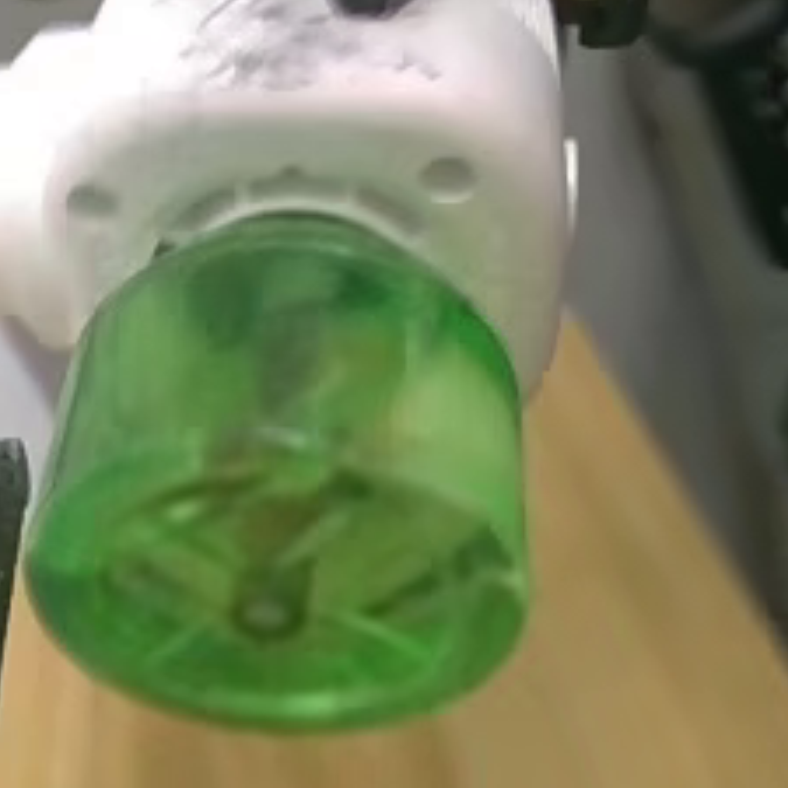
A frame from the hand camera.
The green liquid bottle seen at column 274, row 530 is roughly 3.5 centimetres across.
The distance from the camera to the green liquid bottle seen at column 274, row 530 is 9.9 centimetres.
